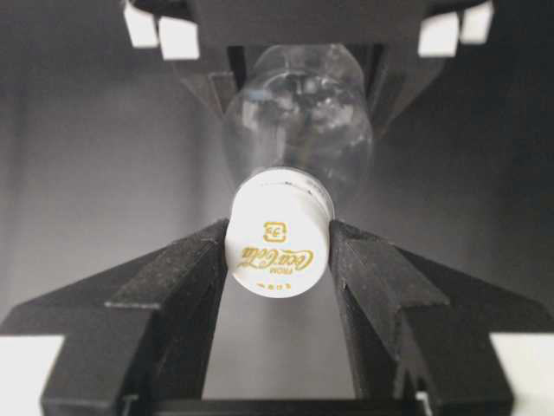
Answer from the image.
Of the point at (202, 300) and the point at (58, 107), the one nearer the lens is the point at (202, 300).
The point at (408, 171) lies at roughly 351 millimeters from the camera.
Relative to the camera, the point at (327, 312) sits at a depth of 409 millimeters.
